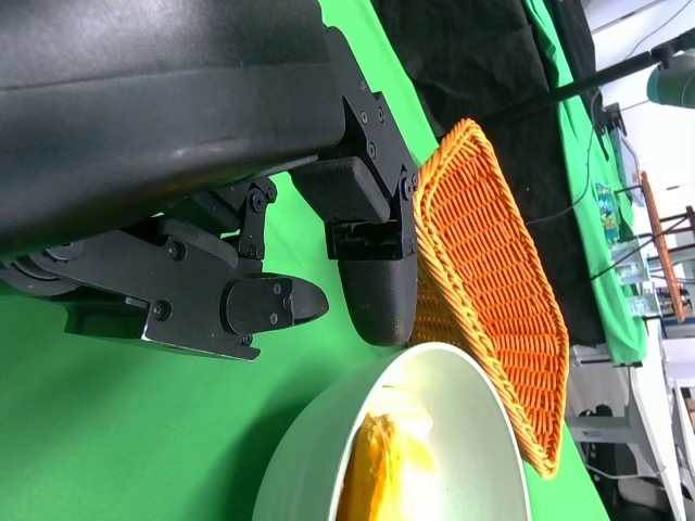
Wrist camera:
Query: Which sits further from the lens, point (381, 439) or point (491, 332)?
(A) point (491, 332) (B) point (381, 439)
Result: (A) point (491, 332)
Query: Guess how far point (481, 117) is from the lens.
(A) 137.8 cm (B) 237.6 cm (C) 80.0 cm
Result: (C) 80.0 cm
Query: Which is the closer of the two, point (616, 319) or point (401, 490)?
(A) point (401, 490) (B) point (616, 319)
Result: (A) point (401, 490)
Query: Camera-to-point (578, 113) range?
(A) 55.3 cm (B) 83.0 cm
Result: (B) 83.0 cm
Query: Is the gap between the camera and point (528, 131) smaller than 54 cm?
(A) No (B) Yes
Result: (A) No
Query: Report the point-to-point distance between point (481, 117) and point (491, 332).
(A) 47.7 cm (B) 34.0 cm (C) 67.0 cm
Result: (A) 47.7 cm
